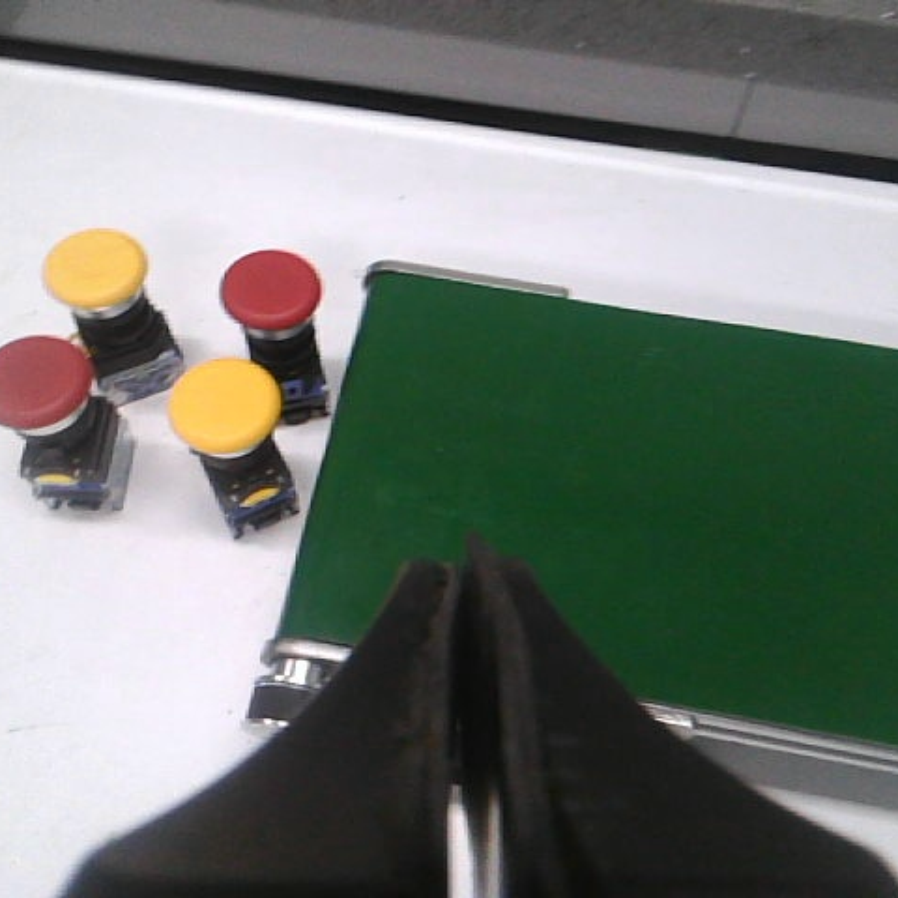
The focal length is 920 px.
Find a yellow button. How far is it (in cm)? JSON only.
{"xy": [227, 403], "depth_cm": 31.5}
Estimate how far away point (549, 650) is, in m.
0.091
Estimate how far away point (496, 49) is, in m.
0.464
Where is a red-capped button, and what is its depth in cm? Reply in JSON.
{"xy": [32, 384], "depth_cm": 31.4}
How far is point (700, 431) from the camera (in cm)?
32.7
